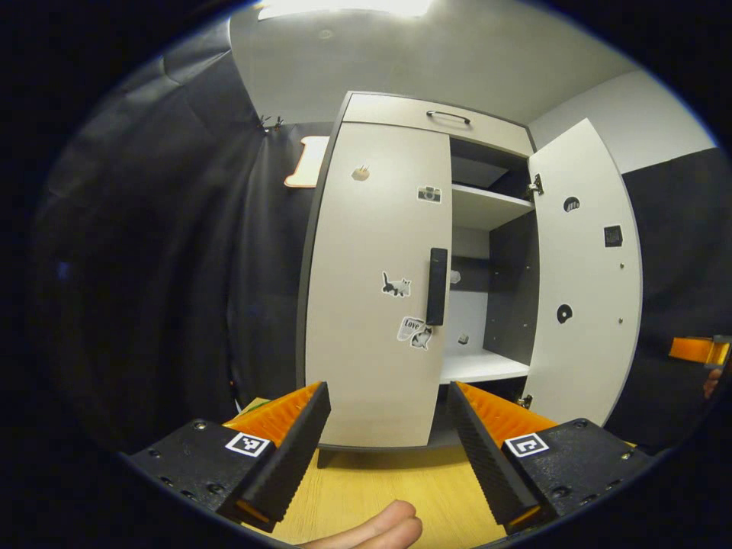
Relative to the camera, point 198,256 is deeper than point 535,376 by 23 cm.
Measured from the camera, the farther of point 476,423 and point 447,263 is point 447,263.
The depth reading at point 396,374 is 41 cm.
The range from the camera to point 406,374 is 41 cm.
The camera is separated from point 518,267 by 55 cm.
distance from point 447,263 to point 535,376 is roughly 37 cm
